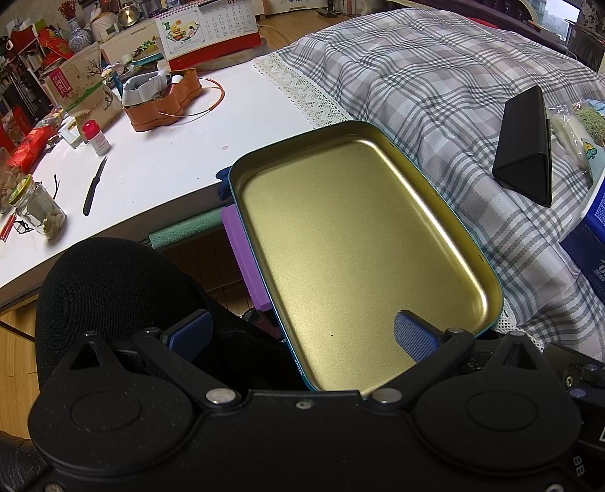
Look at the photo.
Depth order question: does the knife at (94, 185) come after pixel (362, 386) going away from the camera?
yep
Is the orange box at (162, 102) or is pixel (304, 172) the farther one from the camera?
Depth comparison of the orange box at (162, 102) and pixel (304, 172): the farther is the orange box at (162, 102).
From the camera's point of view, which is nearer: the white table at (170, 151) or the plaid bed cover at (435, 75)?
Comparing the white table at (170, 151) and the plaid bed cover at (435, 75), the smaller distance from the camera belongs to the plaid bed cover.
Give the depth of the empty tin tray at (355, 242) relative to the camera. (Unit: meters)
The empty tin tray at (355, 242) sits 0.29 meters from the camera.
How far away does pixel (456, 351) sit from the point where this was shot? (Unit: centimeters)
Seen from the camera, pixel (456, 351) lies at a depth of 8 centimeters.
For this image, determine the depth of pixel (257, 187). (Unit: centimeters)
The z-distance from the camera to pixel (257, 187) is 34 centimeters.
